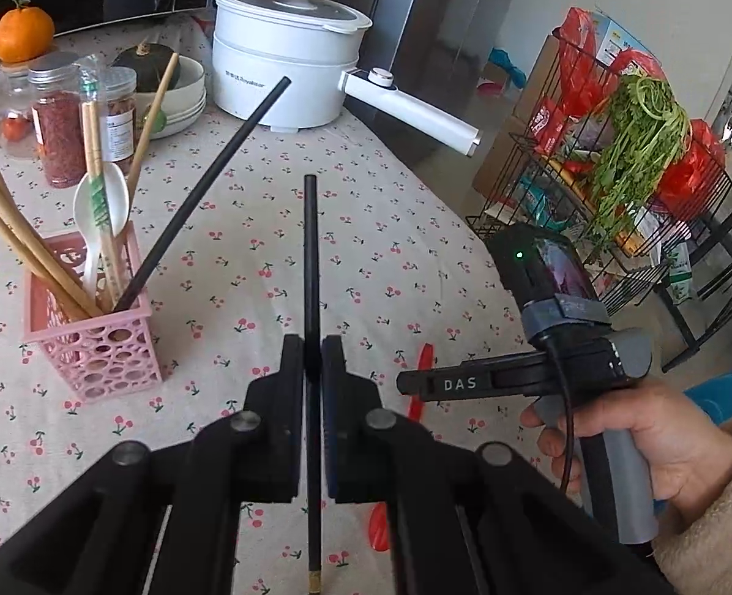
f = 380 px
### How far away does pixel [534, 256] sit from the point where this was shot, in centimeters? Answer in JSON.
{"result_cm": 20.0}

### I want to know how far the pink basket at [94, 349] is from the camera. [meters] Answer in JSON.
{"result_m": 0.175}

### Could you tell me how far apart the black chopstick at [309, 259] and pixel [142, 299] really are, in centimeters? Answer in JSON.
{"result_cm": 10.2}

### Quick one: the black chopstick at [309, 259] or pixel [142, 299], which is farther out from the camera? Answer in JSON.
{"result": "pixel [142, 299]"}

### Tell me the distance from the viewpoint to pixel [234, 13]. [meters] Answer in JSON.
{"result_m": 0.352}

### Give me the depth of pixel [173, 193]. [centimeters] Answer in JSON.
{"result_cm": 36.1}

